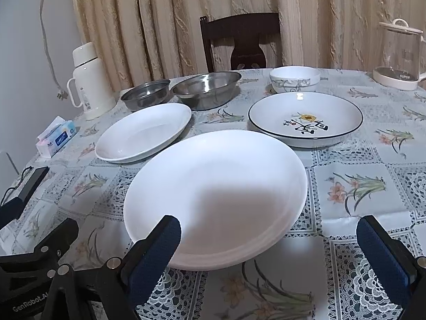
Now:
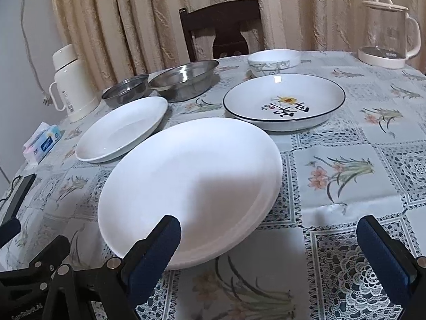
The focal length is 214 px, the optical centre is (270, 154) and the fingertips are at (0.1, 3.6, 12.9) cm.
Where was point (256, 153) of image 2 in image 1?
[281, 167]
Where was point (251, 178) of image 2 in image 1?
[276, 190]
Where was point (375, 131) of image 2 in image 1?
[388, 152]
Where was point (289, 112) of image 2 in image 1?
[309, 130]
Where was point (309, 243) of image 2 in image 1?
[328, 251]
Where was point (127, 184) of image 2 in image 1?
[154, 188]
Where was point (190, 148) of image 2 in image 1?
[215, 157]
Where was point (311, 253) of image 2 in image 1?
[330, 259]
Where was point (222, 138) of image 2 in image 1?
[248, 150]
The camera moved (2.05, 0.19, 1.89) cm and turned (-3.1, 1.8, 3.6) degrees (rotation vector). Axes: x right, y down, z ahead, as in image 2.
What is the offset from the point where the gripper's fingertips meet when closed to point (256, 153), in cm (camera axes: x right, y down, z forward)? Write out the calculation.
Match in image 1: (281, 167)
Lens distortion: small
Corrected for the turn = (281, 167) rotated by (3.1, -1.8, -3.6) degrees = (275, 155)
Shift in x = 275 - 256 = 19 px
Pixels from centre = 275 - 270 = 5 px
Depth = (focal length * move right - pixels from centre * move ahead) / shift = (214 * 2.05 - 5 * 1.89) / 19 = (438.7 - 9.45) / 19 = 429.25 / 19 = 22.6 cm
Right of the camera = (x - centre x) * depth / focal length = (256 - 270) * 22.6 / 214 = -1.5 cm
Down from the camera = (y - centre y) * depth / focal length = (153 - 154) * 22.6 / 214 = -0.1 cm
From the fingertips = (right, down, depth) - fingertips = (-1.5, -0.1, 22.6) - (0.1, 3.6, 12.9) = (-1.6, -3.7, 9.7) cm
If I closed now, would that point be between the fingertips? no
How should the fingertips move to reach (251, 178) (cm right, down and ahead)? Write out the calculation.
Match in image 1: (276, 190)
Lens distortion: small
Corrected for the turn = (276, 190) rotated by (3.1, -1.8, -3.6) degrees = (271, 178)
Shift in x = 271 - 251 = 20 px
Pixels from centre = 271 - 270 = 1 px
Depth = (focal length * move right - pixels from centre * move ahead) / shift = (214 * 2.05 - 1 * 1.89) / 20 = (438.7 - 1.89) / 20 = 436.81 / 20 = 21.8 cm
Right of the camera = (x - centre x) * depth / focal length = (251 - 270) * 21.8 / 214 = -1.9 cm
Down from the camera = (y - centre y) * depth / focal length = (178 - 154) * 21.8 / 214 = 2.4 cm
From the fingertips = (right, down, depth) - fingertips = (-1.9, 2.4, 21.8) - (0.1, 3.6, 12.9) = (-2.0, -1.2, 8.9) cm
If I closed now, would that point be between the fingertips? no
